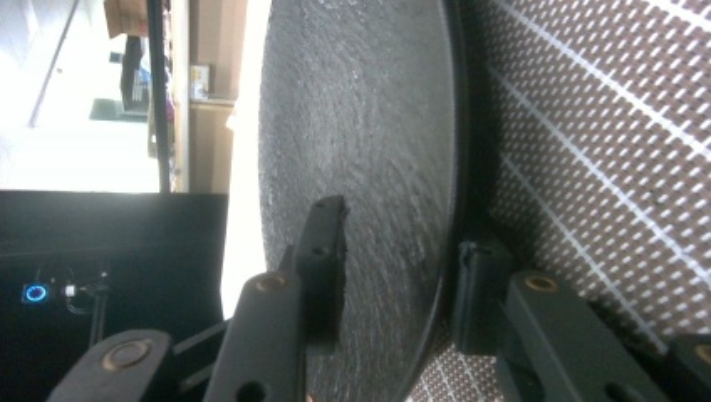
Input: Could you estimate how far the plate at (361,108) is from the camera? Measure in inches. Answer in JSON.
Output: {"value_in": 5.0}
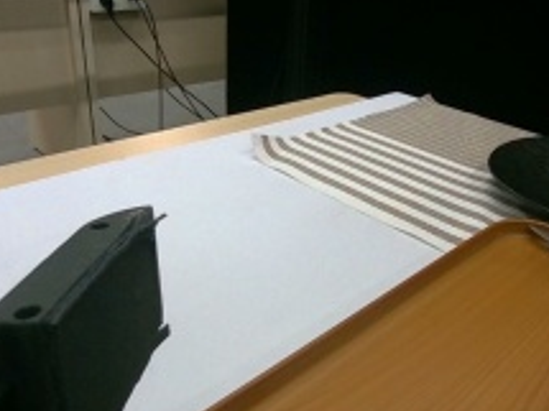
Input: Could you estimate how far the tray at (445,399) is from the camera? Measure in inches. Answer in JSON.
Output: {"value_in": 10.0}
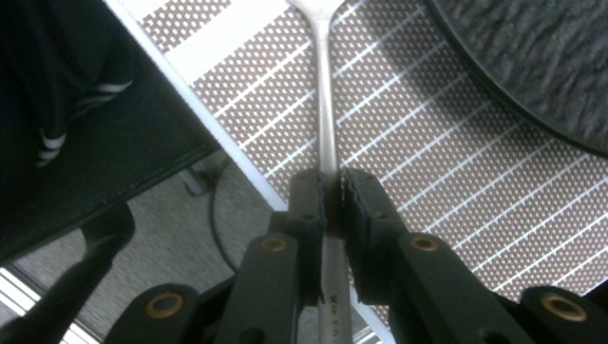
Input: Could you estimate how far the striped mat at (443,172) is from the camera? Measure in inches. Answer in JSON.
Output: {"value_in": 4.4}
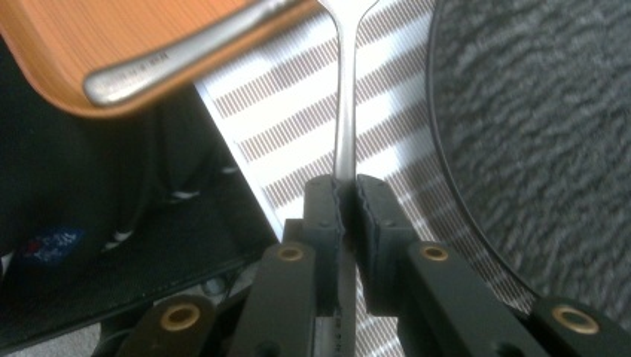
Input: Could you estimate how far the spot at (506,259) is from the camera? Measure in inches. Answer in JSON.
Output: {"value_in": 4.7}
